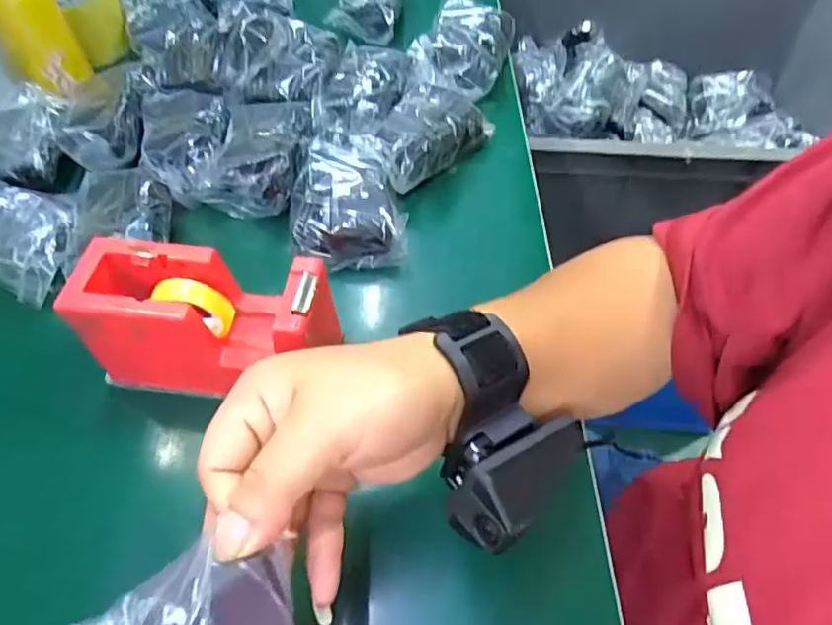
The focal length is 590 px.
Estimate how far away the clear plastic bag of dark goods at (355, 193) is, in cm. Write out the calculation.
Endpoints: (339, 132), (339, 270)
Real size ≈ 9.7 cm
Size in the image = 270 - 132 = 138 px
Depth = focal length × real size / size in the image = 590 × 9.7 / 138 = 41.5 cm
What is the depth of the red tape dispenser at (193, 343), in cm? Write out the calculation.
Endpoints: (53, 307), (342, 334)
Real size ≈ 15.2 cm
Size in the image = √((342 - 53)² + (334 - 307)²) = 290 px
Depth = focal length × real size / size in the image = 590 × 15.2 / 290 = 30.9 cm
